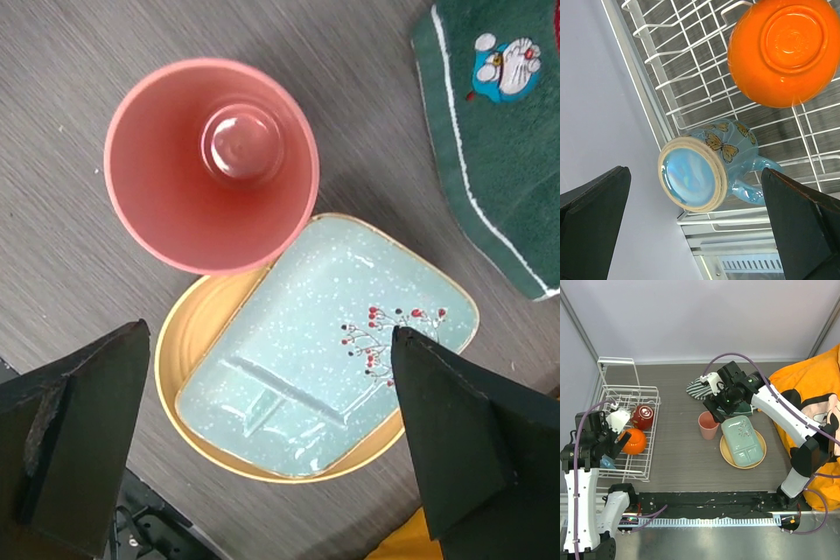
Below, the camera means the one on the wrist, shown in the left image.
Of the two, the tan plate near 180,356 and the green striped cloth near 509,153, the one nearest the camera is the green striped cloth.
The range from the camera to the pale green tray near 322,351 is 32.5 cm.
A string stretched from the tan plate near 180,356 to the green striped cloth near 509,153 would measure 25.8 cm.
In reality, the pink cup near 211,163 is 8.5 cm wide.
